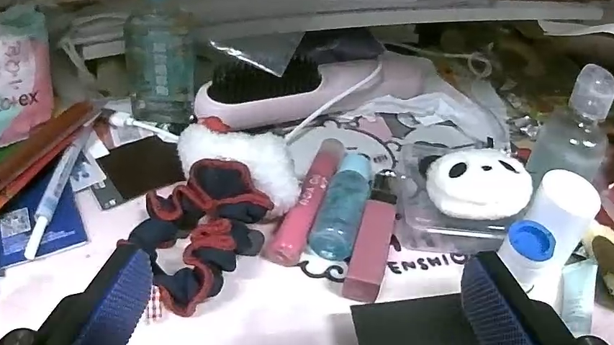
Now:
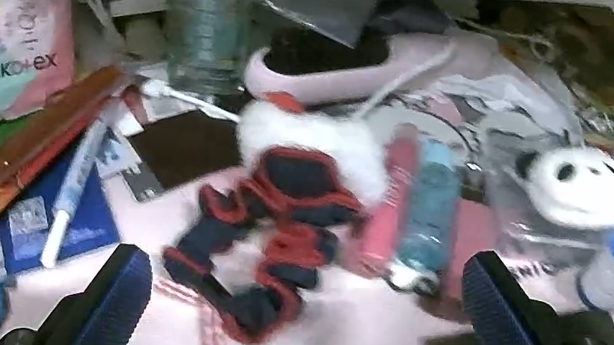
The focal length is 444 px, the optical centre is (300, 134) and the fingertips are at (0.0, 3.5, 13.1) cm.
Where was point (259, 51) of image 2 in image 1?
[205, 85]
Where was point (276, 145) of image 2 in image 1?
[204, 158]
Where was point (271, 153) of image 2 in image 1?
[200, 164]
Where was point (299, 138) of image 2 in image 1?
[222, 152]
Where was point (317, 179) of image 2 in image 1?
[235, 184]
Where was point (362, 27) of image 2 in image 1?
[290, 58]
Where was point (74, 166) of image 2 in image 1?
[52, 182]
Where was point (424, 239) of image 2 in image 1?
[332, 232]
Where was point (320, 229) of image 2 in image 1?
[242, 224]
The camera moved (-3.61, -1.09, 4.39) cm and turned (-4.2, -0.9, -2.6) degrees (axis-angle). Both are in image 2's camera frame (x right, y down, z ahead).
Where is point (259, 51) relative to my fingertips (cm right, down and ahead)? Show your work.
In image 1: (205, 85)
Lens distortion: small
Corrected for the turn = (205, 85) rotated by (4.2, 0.9, 2.6) degrees = (214, 48)
Parallax in x = 214 - 259 = -45 px
Pixels from centre = 214 - 300 = -86 px
Depth = (focal length · move right - pixels from centre · move ahead) / parallax = (444 · (-3.61) - (-86) · 4.39) / (-45) = (-1602.84 - (-377.54)) / (-45) = -1225.3 / (-45) = 27.2 cm
Right of the camera = (x - centre x) · depth / focal length = (259 - 300) · 27.2 / 444 = -2.5 cm
Down from the camera = (y - centre y) · depth / focal length = (51 - 134) · 27.2 / 444 = -5.1 cm
Offset = (right, down, depth) - fingertips = (-2.5, -5.1, 27.2) - (0.0, 3.5, 13.1) = (-2.5, -8.6, 14.1) cm
Is that point where the fingertips would close? no
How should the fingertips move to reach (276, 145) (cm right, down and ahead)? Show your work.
In image 1: (204, 158)
Lens distortion: small
Corrected for the turn = (204, 158) rotated by (4.2, 0.9, 2.6) degrees = (211, 121)
Parallax in x = 211 - 276 = -65 px
Pixels from centre = 211 - 300 = -89 px
Depth = (focal length · move right - pixels from centre · move ahead) / parallax = (444 · (-3.61) - (-89) · 4.39) / (-65) = (-1602.84 - (-390.71)) / (-65) = -1212.13 / (-65) = 18.6 cm
Right of the camera = (x - centre x) · depth / focal length = (276 - 300) · 18.6 / 444 = -1.0 cm
Down from the camera = (y - centre y) · depth / focal length = (145 - 134) · 18.6 / 444 = 0.5 cm
Offset = (right, down, depth) - fingertips = (-1.0, 0.5, 18.6) - (0.0, 3.5, 13.1) = (-1.0, -3.0, 5.5) cm
Is that point where the fingertips would close? no
